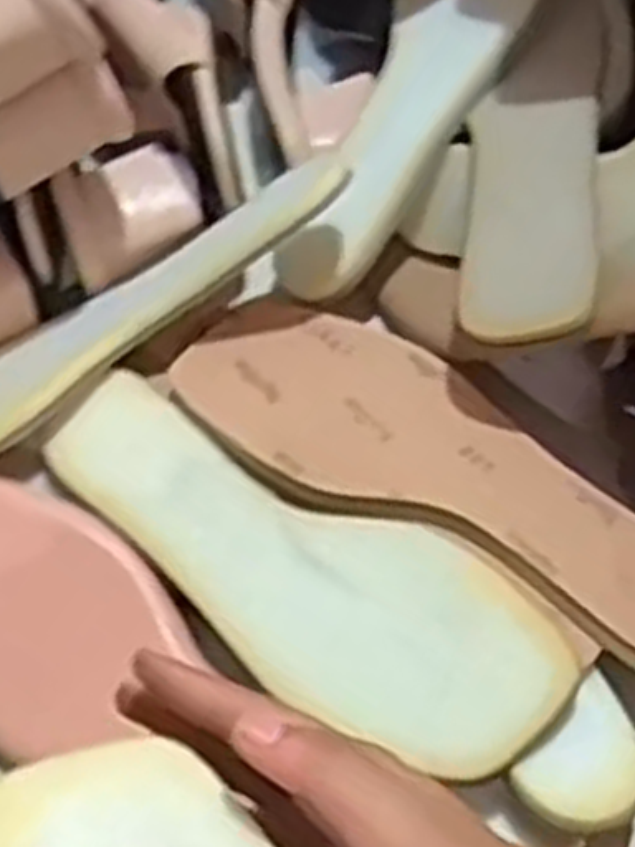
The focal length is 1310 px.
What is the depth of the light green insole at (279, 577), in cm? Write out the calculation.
Edge pixels: (42, 446), (562, 713)
Actual span ≈ 22.5 cm
Apparent span = sqrt((562 - 42)^2 + (713 - 446)^2) = 585 px
Depth = focal length * actual span / apparent span = 1310 * 22.5 / 585 = 50.4 cm
